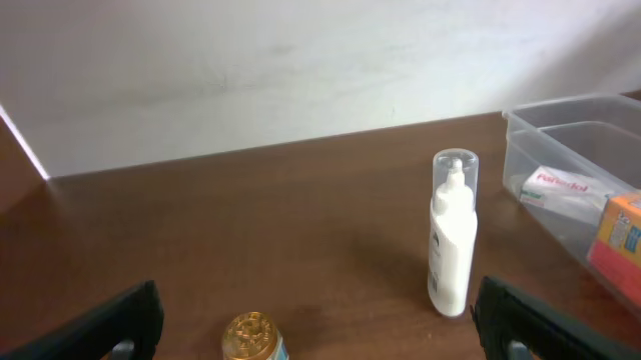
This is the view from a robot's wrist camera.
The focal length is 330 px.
> Should the camera swing right or left to bring the container at (573,134) toward the centre of the view? Answer in JSON.
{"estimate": "right"}
> If a crop mistakenly cut the part of the container at (573,134) out of the photo, which half was kept, left or right? Answer in JSON.
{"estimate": "left"}
> To move the small carton at (615,253) toward the frame edge it is already nearest, should the wrist yaw right or left? Answer in JSON.
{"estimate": "left"}
> In a list sorted by increasing x-coordinate, would an object exactly at the image centre come before or after the small carton at (615,253)? Answer in JSON.
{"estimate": "before"}
